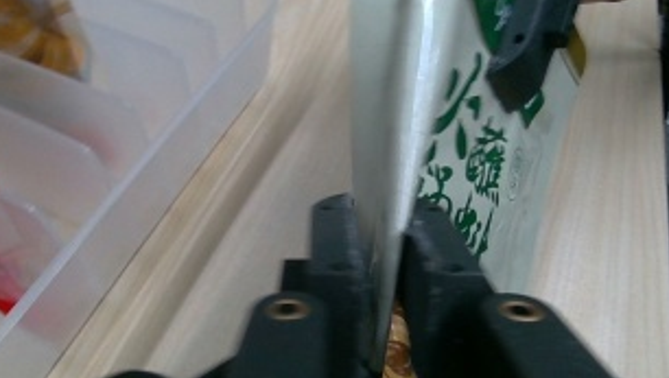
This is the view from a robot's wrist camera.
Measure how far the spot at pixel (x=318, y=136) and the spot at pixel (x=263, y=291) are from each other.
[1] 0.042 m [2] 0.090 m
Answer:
[2]
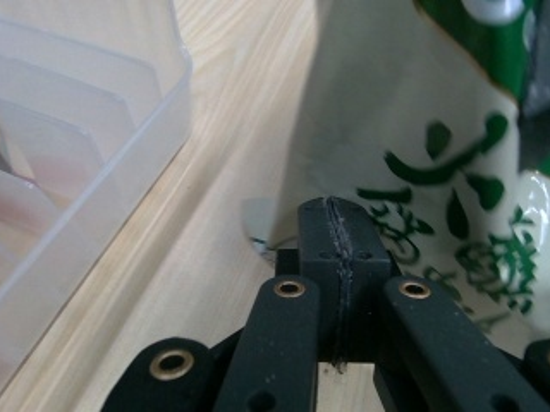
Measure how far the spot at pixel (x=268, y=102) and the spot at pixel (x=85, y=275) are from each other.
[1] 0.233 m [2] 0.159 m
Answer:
[2]
